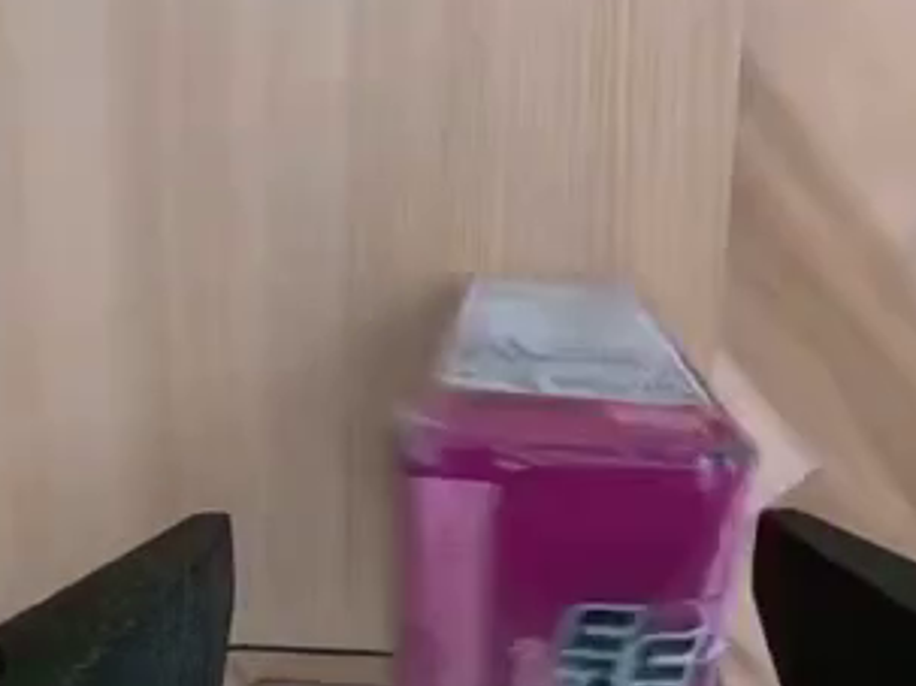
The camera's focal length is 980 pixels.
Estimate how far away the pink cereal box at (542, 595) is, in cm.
11.9
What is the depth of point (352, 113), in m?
0.23
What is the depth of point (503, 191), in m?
0.23
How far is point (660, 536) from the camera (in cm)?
11.6
